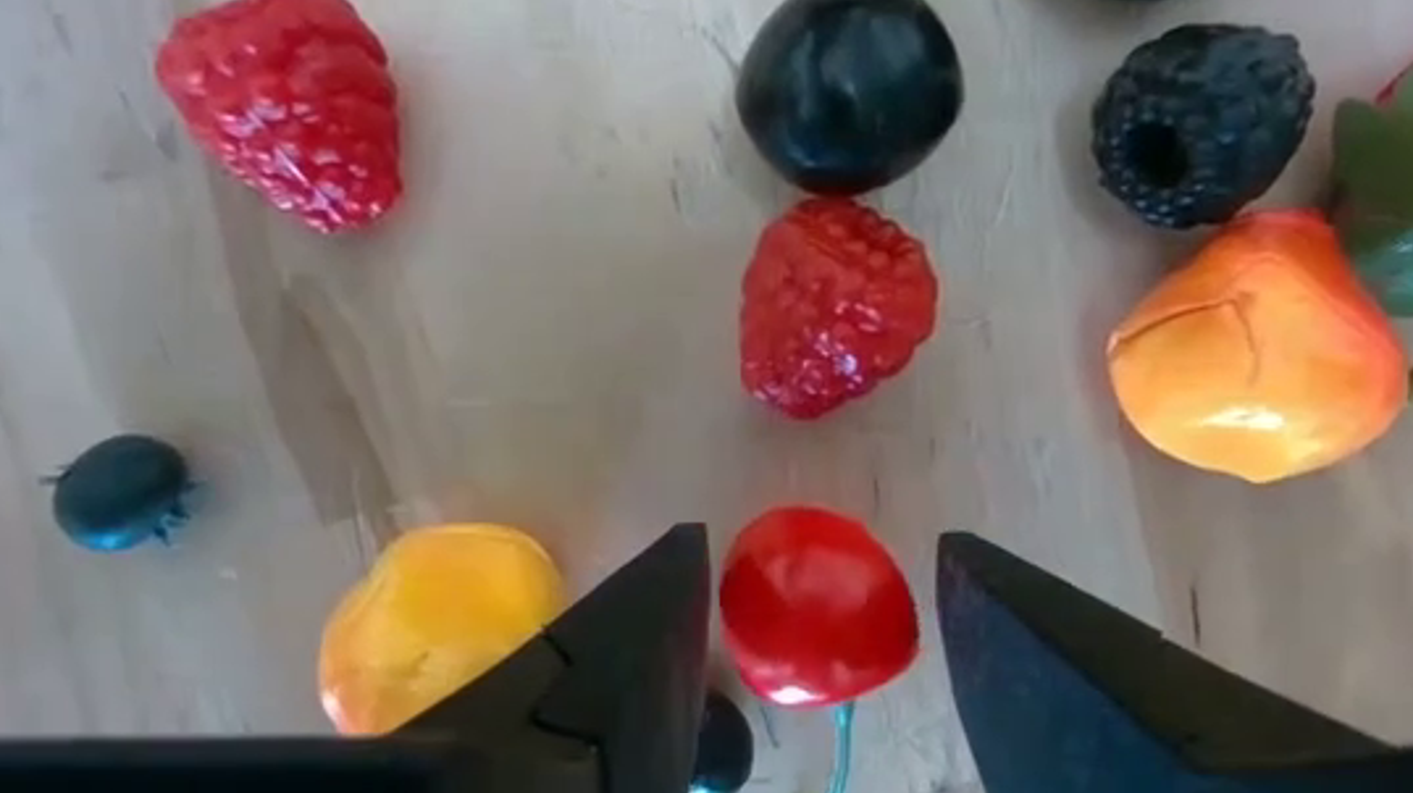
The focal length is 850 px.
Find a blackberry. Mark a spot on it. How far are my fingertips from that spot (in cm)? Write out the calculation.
Where the fingertips would meet: pixel (827, 563), depth ≈ 11.0 cm
Blackberry: pixel (1204, 122), depth ≈ 9.5 cm
Forward = object depth - fingertip depth = 9.5 - 11.0 = -1.5 cm
Right of the fingertips ≈ 4.1 cm
Down from the fingertips ≈ -5.2 cm
Distance = √(forward² + right² + down²) = √((-1.5)² + 4.1² + (-5.2)²) = 6.8 cm
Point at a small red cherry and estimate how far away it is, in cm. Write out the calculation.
Pixel: (818, 602)
Opposite edges: (819, 508), (819, 705)
Size in the image = 705 - 508 = 197 px
True size ≈ 2.3 cm
Distance from the camera = focal length × true size / size in the image = 850 × 2.3 / 197 = 9.9 cm
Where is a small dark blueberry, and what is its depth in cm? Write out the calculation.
Pixel: (122, 489)
Opposite edges: (112, 436), (133, 547)
Size in the image = √((133 - 112)² + (547 - 436)²) = 113 px
True size ≈ 1.4 cm
Distance from the camera = focal length × true size / size in the image = 850 × 1.4 / 113 = 10.5 cm
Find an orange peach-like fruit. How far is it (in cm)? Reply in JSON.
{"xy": [1256, 366], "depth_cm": 9.4}
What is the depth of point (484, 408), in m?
0.113
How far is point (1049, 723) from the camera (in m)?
0.075
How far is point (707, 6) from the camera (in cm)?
10.7
